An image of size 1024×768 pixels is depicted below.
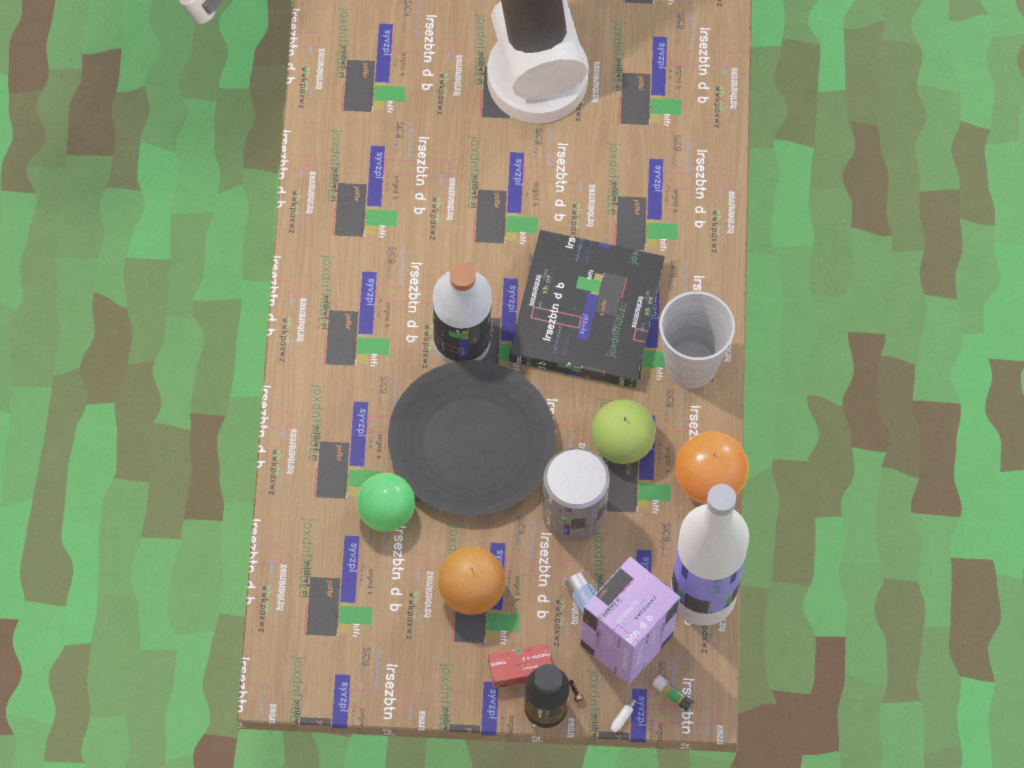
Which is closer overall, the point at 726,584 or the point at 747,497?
the point at 726,584

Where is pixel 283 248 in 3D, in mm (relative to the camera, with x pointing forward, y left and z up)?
(4226, 271, 161)

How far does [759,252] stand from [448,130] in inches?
34.97

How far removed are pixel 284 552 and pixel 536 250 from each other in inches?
18.59

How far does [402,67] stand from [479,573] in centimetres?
69.0

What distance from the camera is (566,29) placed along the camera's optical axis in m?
4.195

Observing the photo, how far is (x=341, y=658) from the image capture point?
4023mm

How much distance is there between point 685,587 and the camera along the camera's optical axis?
3.963 m

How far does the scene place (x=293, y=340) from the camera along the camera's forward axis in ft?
13.709

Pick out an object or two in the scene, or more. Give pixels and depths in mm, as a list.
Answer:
- battery [673, 693]: 3999 mm
- box [516, 664]: 4001 mm

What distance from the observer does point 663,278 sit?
4.219 metres

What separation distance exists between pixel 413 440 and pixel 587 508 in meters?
0.248

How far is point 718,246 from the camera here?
423.7 cm

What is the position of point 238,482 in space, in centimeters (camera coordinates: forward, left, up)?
(490.8, 37.7, -13.6)

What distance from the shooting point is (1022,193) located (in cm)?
510.6

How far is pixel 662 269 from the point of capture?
4.218m

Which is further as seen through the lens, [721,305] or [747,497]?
[747,497]

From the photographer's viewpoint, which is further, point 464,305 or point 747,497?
point 747,497
